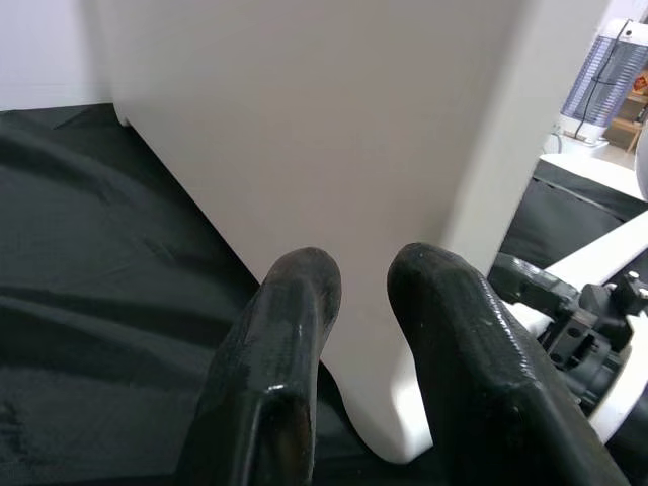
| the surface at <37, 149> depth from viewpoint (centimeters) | 41.2 |
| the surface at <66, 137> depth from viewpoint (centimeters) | 44.3 |
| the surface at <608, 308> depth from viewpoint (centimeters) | 18.9 |
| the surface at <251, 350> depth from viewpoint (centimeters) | 6.1 |
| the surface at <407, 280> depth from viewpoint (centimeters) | 8.8 |
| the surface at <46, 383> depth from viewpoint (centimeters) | 20.1 |
